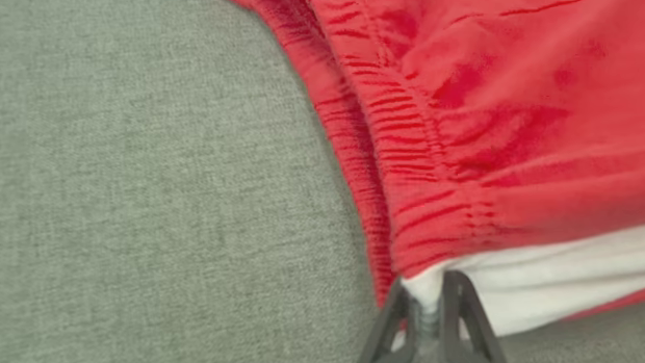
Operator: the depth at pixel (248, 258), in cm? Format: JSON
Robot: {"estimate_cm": 13.6}
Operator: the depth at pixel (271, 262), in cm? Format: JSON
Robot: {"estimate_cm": 13.5}
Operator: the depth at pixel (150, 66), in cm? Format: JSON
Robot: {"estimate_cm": 17.7}
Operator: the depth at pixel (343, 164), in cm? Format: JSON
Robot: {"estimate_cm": 14.8}
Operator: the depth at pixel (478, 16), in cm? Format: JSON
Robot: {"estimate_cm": 17.2}
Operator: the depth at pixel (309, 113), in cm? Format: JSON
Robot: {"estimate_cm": 16.3}
